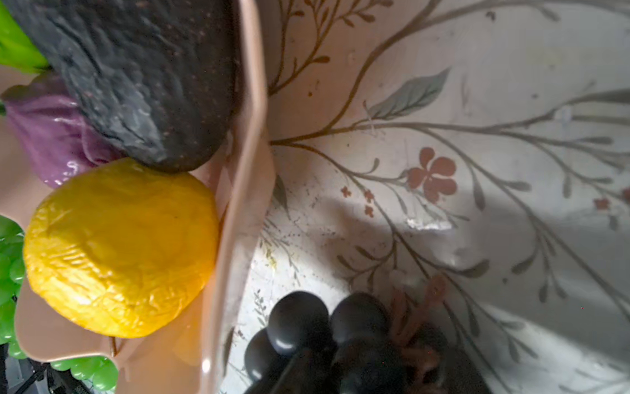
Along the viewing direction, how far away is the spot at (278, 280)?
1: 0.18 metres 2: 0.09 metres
1
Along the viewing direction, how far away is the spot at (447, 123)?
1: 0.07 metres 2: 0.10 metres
2
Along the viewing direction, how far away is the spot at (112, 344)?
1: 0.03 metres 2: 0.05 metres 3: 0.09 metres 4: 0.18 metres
4
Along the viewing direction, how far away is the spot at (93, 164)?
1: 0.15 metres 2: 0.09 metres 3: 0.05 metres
1
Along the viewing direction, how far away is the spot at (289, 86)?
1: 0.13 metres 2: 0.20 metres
1
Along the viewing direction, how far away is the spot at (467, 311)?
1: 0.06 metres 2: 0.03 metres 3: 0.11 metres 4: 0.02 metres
3
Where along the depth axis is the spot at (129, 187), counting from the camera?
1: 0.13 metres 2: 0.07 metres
1
